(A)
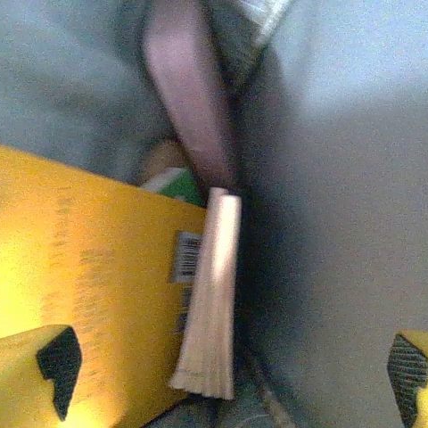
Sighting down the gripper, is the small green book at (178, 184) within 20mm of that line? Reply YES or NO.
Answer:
NO
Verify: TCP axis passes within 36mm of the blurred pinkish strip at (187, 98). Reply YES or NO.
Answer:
NO
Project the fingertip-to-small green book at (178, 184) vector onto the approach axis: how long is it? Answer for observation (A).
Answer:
164mm
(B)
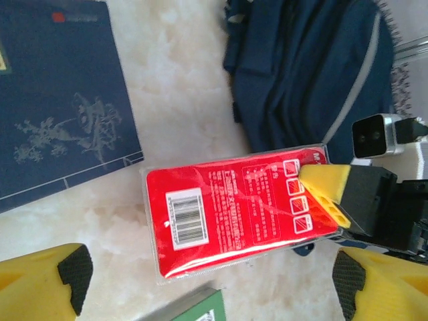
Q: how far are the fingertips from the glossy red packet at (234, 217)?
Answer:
113mm
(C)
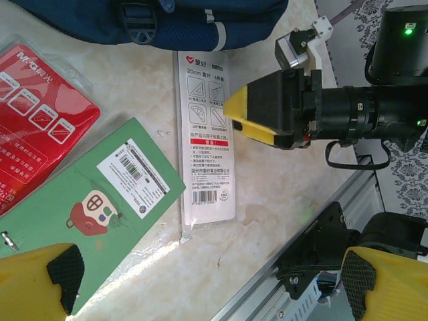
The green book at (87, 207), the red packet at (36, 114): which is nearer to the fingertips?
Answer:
the green book
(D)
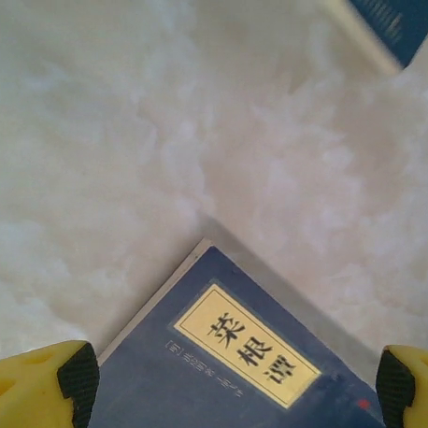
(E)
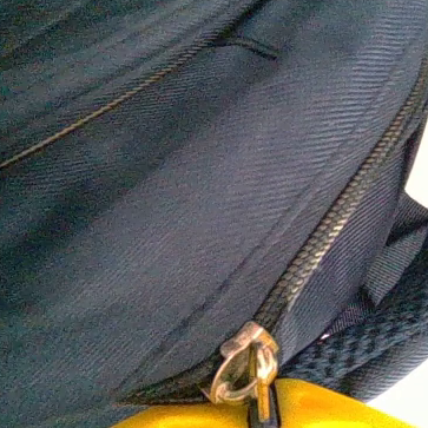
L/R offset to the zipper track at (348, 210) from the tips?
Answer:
right: 15mm
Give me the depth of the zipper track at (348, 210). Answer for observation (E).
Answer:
90mm
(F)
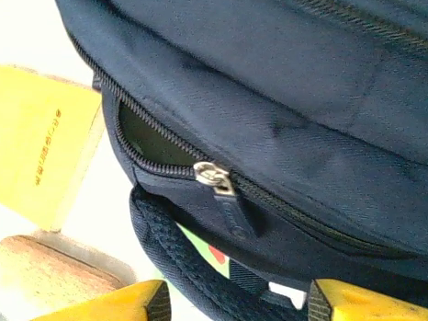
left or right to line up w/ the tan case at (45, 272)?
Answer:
left
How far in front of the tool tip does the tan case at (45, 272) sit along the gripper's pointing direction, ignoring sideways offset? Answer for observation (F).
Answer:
164mm
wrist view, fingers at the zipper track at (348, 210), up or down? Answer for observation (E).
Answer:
up
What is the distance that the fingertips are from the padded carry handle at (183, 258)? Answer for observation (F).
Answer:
50mm
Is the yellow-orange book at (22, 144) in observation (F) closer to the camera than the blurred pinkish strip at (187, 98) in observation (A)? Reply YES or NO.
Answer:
NO
